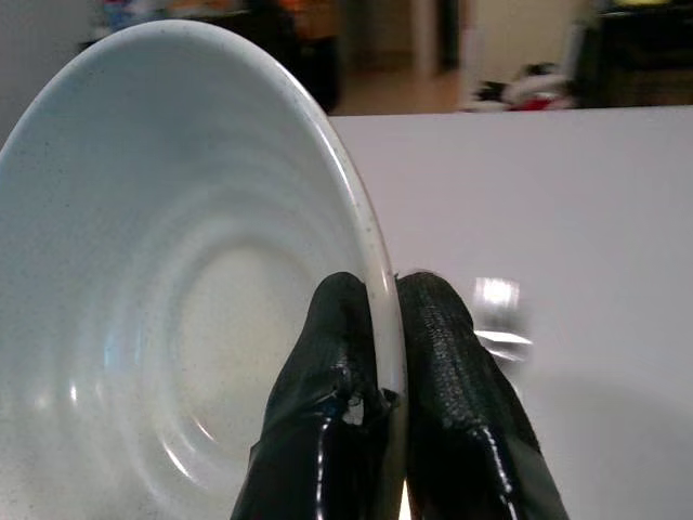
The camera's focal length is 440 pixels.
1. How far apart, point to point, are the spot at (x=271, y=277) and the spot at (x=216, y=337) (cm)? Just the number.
2.9
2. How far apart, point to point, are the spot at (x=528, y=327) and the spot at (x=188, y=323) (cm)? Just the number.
23.6
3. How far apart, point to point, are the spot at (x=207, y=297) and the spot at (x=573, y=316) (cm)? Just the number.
25.9
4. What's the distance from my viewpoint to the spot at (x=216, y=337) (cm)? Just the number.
13.8
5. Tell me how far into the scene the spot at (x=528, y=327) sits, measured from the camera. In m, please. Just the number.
0.299
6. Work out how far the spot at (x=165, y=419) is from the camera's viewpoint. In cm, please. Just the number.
14.3
